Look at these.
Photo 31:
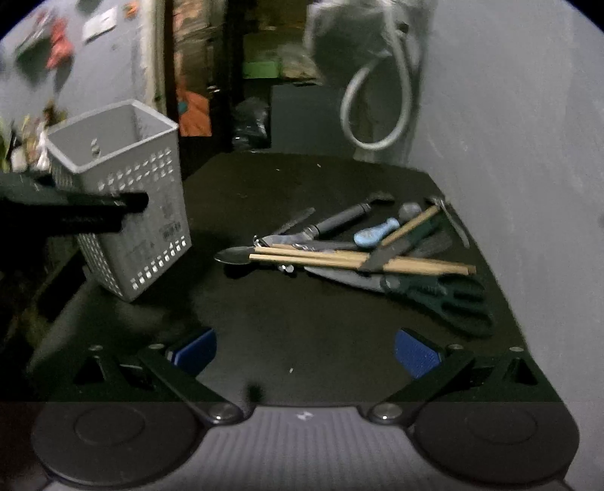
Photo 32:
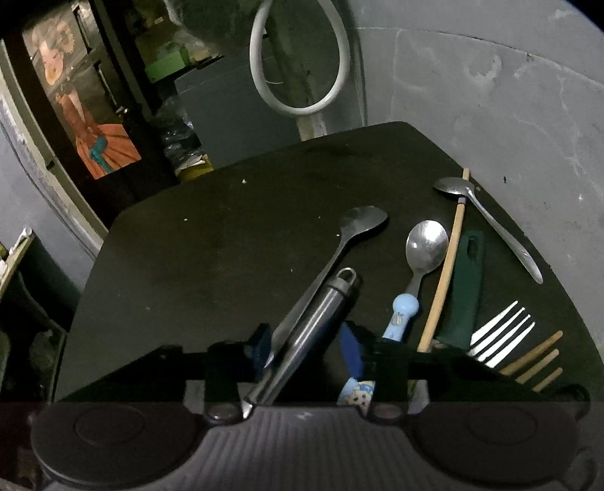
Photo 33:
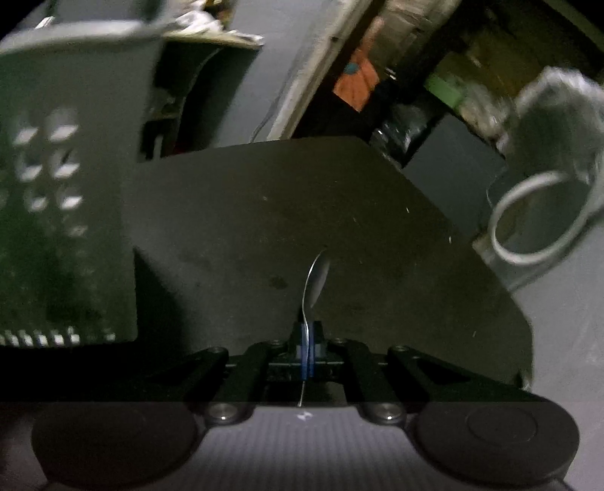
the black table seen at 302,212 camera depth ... 26.0 centimeters
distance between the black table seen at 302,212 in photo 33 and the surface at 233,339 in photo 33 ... 14.4 centimeters
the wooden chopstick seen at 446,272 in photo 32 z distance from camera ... 17.4 centimeters
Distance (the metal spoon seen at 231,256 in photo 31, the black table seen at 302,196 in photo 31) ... 18.8 centimeters
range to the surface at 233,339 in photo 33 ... 15.8 centimeters
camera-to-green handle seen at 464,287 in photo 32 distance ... 16.8 centimeters
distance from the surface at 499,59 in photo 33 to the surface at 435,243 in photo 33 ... 190.1 centimeters
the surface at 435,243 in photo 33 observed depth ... 35.5 centimeters
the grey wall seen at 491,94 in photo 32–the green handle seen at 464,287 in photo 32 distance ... 16.7 centimeters
